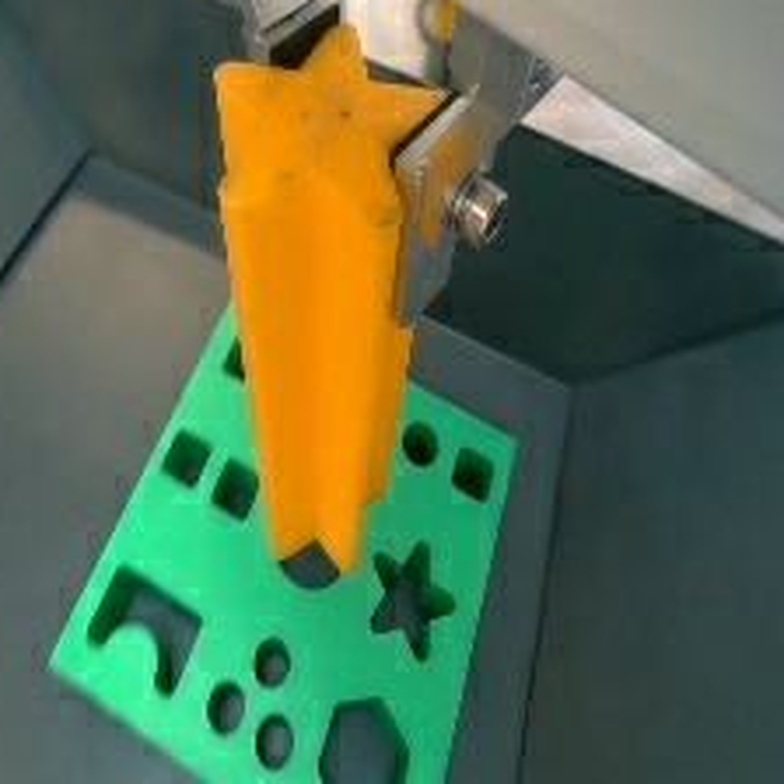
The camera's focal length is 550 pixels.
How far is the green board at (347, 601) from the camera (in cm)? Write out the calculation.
True span ≈ 22.9 cm
Edge pixels: (133, 494), (468, 662)
Apparent span = √((468 − 133)² + (662 − 494)²) = 375 px
Distance from the camera = focal length × true span ÷ apparent span = 550 × 22.9 ÷ 375 = 33.6 cm
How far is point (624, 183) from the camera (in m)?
0.38
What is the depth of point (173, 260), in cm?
50.4
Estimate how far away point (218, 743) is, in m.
0.31
